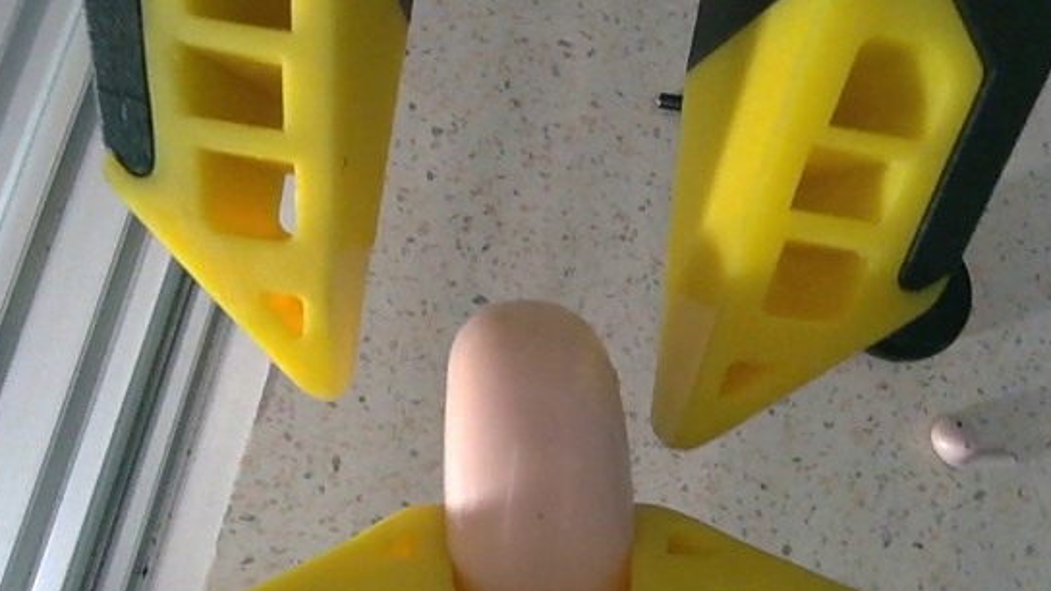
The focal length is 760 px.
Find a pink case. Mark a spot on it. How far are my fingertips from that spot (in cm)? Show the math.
Where the fingertips would meet: at (543, 551), depth ≈ 9.3 cm
Pink case: at (534, 437), depth ≈ 7.5 cm
Forward = object depth - fingertip depth = 7.5 - 9.3 = -1.8 cm
Right of the fingertips ≈ -0.1 cm
Down from the fingertips ≈ -1.8 cm
Straight-line distance = sqrt(forward^2 + right^2 + down^2) = sqrt((-1.8)^2 + (-0.1)^2 + (-1.8)^2) = 2.5 cm
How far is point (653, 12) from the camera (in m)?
0.286
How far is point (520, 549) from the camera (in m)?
0.072
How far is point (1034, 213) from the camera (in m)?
0.287
